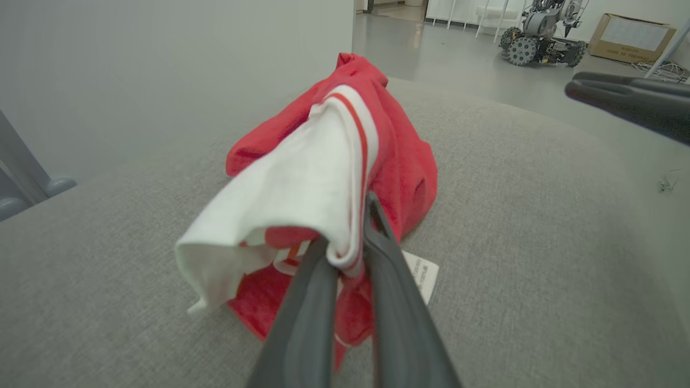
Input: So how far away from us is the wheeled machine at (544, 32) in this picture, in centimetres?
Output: approximately 238.3 cm
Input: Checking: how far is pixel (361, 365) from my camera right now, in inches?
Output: approximately 4.8 in
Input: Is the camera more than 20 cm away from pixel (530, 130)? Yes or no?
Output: yes
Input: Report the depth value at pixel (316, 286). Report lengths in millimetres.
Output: approximately 66 mm
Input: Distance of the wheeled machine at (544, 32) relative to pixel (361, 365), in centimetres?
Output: approximately 329.5 cm
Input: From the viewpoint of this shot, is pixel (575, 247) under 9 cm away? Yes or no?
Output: no
